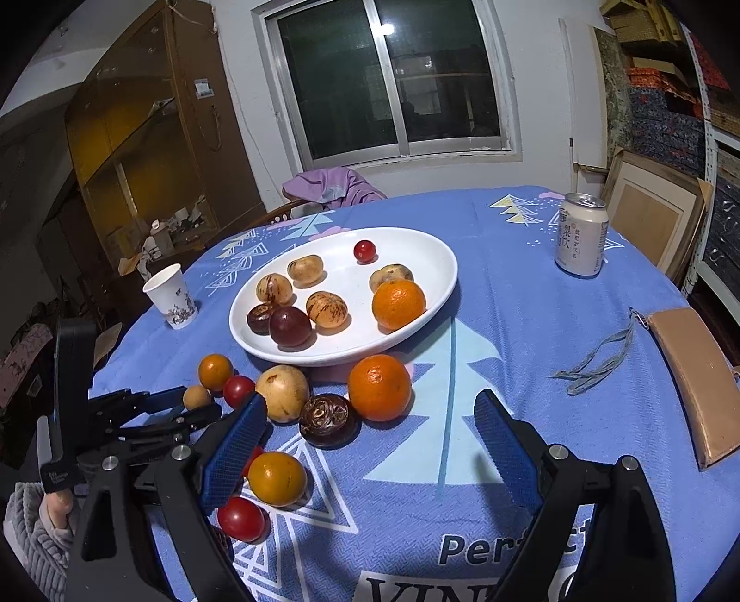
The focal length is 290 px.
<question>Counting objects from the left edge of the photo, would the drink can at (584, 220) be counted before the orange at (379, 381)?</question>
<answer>No.</answer>
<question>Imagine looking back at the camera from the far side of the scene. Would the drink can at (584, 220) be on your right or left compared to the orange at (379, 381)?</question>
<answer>Left.</answer>
